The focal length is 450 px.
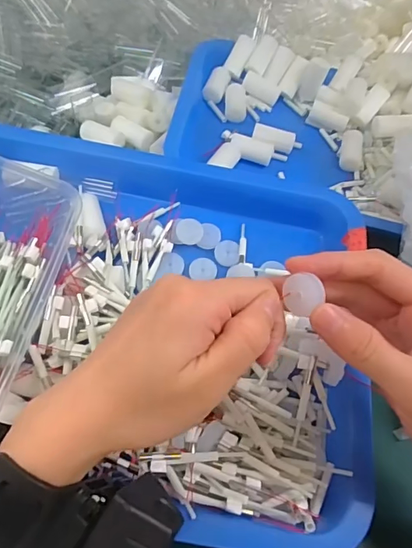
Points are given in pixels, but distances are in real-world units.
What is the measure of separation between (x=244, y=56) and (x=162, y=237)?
0.827ft

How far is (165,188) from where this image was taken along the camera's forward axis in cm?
39.0

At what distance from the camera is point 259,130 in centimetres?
42.8

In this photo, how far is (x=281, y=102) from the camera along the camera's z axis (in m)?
0.483

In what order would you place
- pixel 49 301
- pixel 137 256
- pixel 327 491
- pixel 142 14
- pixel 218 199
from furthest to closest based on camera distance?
1. pixel 142 14
2. pixel 218 199
3. pixel 137 256
4. pixel 49 301
5. pixel 327 491

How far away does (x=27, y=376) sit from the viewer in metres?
0.274

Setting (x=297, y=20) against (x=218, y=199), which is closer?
(x=218, y=199)

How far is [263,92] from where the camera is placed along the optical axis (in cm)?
47.9

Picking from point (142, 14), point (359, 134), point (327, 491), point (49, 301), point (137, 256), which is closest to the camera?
point (327, 491)

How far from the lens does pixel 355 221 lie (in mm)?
351

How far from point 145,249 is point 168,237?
0.080 ft

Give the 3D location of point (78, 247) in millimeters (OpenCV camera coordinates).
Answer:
(-91, -19, 324)

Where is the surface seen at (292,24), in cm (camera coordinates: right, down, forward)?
(10.7, -30.8, 55.3)

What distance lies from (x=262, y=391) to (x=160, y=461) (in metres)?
0.076

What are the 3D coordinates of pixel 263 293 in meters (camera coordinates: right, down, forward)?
(0.027, 0.009, 0.206)

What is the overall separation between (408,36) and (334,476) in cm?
54.5

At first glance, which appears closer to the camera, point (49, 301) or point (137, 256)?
point (49, 301)

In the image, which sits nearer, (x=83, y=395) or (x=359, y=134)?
(x=83, y=395)

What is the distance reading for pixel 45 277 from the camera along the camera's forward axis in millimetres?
289

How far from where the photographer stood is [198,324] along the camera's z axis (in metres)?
0.186

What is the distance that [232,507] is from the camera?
0.787ft

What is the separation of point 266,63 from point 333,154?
0.124m

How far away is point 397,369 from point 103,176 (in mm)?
275
